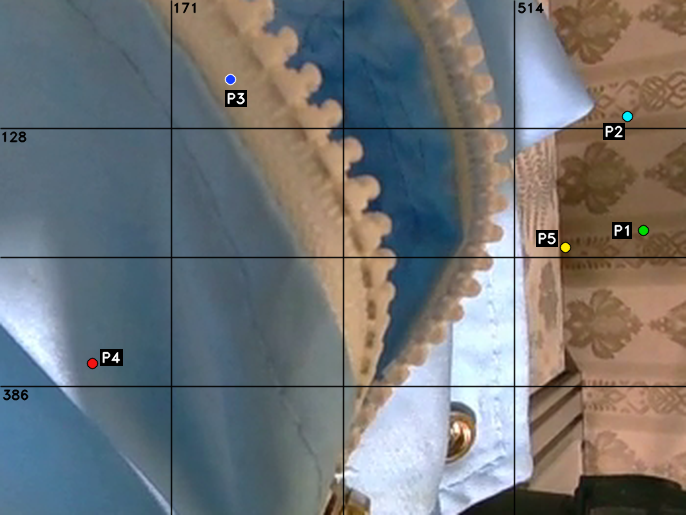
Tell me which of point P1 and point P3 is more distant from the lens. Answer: point P1
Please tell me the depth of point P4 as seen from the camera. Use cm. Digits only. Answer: 8.8
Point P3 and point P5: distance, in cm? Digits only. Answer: 73.5
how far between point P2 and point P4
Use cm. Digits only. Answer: 72.0
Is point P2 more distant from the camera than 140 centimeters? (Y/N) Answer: N
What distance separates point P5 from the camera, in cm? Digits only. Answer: 76.8
